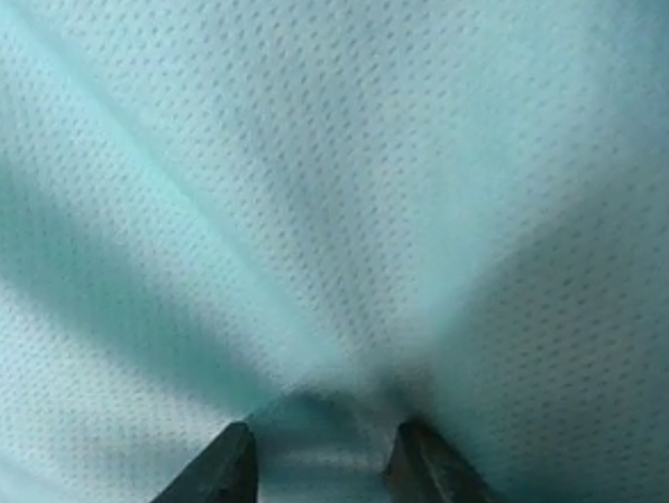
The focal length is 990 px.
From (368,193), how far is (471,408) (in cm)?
2.9

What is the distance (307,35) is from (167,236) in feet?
0.117

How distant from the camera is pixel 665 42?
0.088 meters

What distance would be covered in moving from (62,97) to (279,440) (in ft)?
0.182

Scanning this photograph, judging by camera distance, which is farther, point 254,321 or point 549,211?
point 254,321

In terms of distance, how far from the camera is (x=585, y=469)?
11.4 centimetres

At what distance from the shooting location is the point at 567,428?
0.111 metres

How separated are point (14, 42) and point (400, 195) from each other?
50 mm

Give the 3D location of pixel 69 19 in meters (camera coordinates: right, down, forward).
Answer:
(-0.029, -0.025, 0.111)

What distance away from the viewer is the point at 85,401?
14.6 centimetres

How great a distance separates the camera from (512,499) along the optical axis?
4.84 inches

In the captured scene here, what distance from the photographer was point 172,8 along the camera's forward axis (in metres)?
0.104

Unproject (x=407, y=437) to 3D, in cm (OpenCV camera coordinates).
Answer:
(1.0, 2.5, 13.0)

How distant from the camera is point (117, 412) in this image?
145mm

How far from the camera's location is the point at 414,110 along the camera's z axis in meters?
0.103

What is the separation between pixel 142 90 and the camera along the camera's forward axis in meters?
0.112

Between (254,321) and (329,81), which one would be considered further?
(254,321)

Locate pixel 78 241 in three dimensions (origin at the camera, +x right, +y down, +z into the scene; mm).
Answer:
(-34, -1, 131)

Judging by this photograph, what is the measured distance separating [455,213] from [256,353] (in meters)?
0.038

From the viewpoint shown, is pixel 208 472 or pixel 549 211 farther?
pixel 208 472
